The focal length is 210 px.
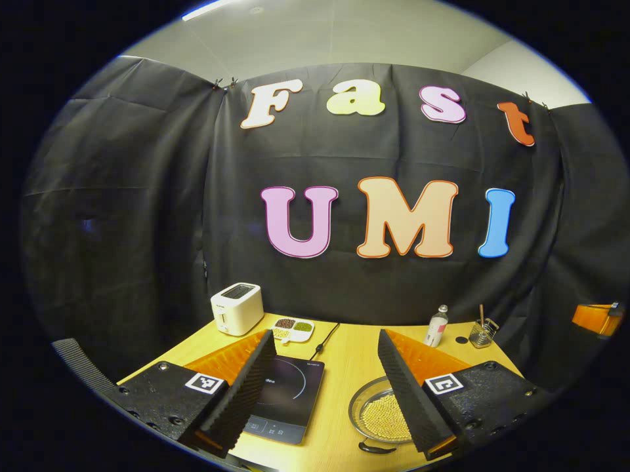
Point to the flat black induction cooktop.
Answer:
(288,398)

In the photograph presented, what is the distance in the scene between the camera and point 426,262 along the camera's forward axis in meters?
0.637

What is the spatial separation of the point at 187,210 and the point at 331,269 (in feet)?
2.285

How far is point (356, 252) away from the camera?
69.8cm

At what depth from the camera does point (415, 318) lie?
0.692 m

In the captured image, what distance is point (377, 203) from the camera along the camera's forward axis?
0.632 meters

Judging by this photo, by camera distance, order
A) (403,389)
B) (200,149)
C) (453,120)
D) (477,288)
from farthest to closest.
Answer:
(200,149) > (477,288) > (453,120) > (403,389)

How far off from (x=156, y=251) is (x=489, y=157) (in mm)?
1353

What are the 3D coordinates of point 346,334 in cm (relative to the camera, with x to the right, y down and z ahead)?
(11.3, 42.1, 70.2)

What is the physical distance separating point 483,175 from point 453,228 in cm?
25.2

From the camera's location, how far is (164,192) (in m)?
0.706

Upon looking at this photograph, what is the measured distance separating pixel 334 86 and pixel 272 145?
381 millimetres

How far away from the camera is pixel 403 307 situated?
27.36 inches

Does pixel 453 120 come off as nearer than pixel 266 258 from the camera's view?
Yes

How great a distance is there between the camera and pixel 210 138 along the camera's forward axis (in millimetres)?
843

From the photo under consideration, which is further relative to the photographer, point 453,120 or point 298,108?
point 298,108

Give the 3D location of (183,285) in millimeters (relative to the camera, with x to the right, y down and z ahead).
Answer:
(-621, 258, 820)

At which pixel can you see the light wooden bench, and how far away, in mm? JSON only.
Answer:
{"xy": [348, 354], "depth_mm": 583}

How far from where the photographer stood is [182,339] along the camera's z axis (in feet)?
2.527
